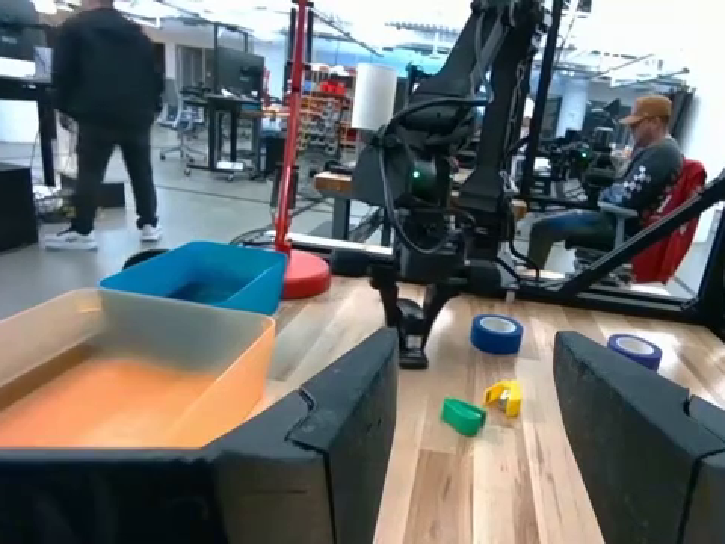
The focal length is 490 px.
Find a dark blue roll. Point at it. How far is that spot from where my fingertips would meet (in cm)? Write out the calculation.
Where the fingertips would meet: pixel (480, 361), depth: about 11.0 cm
Dark blue roll: pixel (497, 331), depth: about 58.7 cm
Ahead = object depth - fingertip depth = 58.7 - 11.0 = 47.7 cm
Right of the fingertips: about 6.5 cm
Down from the fingertips: about 4.7 cm
Straight-line distance = sqrt(ahead^2 + right^2 + down^2) = sqrt(47.7^2 + 6.5^2 + 4.7^2) = 48.4 cm
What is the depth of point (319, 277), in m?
0.696
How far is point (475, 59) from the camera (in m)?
0.558
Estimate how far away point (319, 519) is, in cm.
5.7
